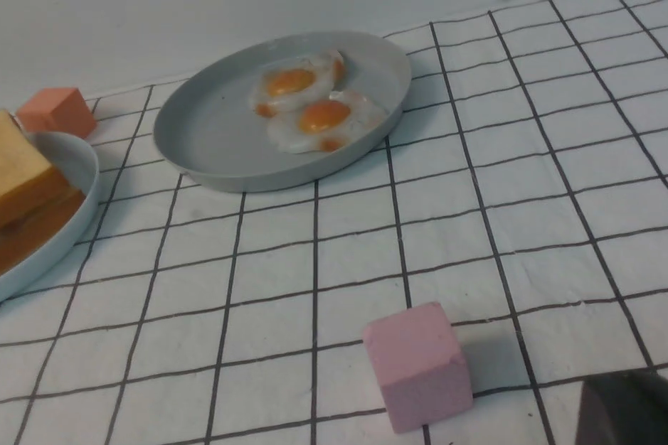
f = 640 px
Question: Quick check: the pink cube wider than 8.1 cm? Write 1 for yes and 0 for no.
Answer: 0

